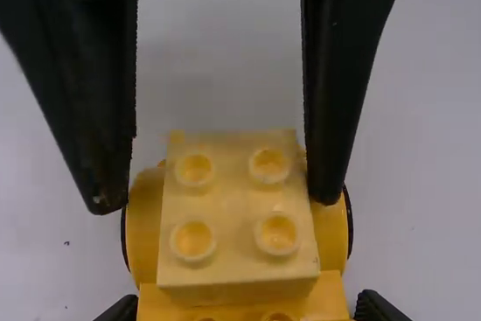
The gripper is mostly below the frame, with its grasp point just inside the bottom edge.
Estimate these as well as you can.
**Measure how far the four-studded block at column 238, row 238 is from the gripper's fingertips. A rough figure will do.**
0.03 m.

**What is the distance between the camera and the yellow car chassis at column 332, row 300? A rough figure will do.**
0.08 m.

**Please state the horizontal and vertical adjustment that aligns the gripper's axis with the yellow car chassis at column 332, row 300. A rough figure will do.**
0.02 m right, 0.01 m up.

